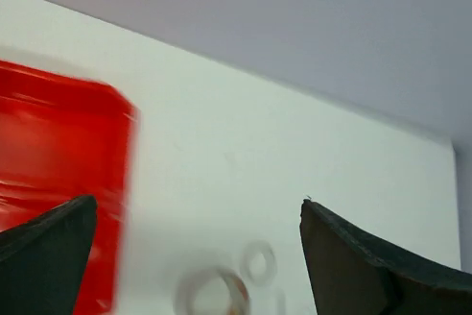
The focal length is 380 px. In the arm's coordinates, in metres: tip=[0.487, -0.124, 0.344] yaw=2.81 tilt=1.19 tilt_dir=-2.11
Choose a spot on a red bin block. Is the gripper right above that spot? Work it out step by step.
Red bin block: pixel (7, 139)
Going straight down, the gripper lands at: (77, 242)
Offset right in the picture ≈ -0.087 m
Offset up in the picture ≈ 0.109 m
Picture right, in the arm's axes = (cos(yaw), sin(yaw)) = (cos(2.81), sin(2.81)) = (-0.946, 0.326)
Picture up, in the arm's axes = (-sin(yaw), cos(yaw)) = (-0.326, -0.946)
Move = offset right × picture right + offset up × picture up = -0.087 × (-0.946, 0.326) + 0.109 × (-0.326, -0.946) = (0.047, -0.131) m
New position = tip + move = (0.487, -0.124) + (0.047, -0.131) = (0.534, -0.255) m
Length of the move = √(0.047² + (-0.131)²) = 0.139 m
Lined up (within 0.02 m)? 0.139 ≥ 0.02, so no
